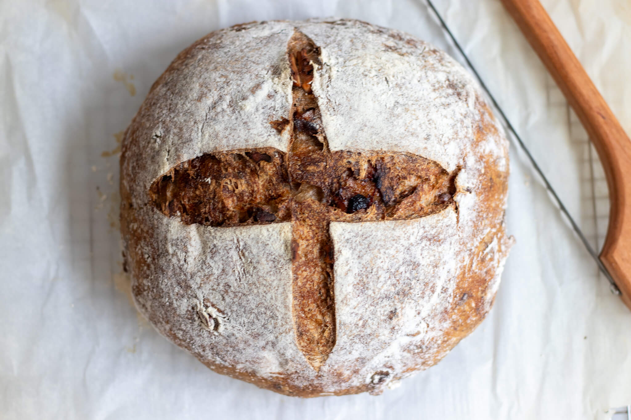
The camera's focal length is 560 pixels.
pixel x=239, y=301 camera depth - 32 cm
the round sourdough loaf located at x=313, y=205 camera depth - 31 cm
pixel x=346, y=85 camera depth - 32 cm
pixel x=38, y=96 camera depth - 42 cm
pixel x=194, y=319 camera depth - 33 cm
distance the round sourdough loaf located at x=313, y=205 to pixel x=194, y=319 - 10 cm
